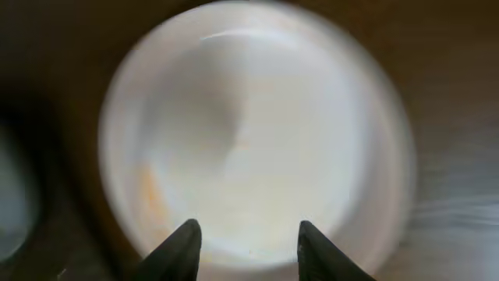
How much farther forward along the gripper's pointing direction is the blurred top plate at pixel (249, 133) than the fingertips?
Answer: 8.0 cm
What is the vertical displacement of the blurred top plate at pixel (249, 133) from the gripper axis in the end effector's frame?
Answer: up by 0.7 cm
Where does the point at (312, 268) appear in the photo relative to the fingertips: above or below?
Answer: below
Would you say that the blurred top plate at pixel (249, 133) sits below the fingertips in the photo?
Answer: no
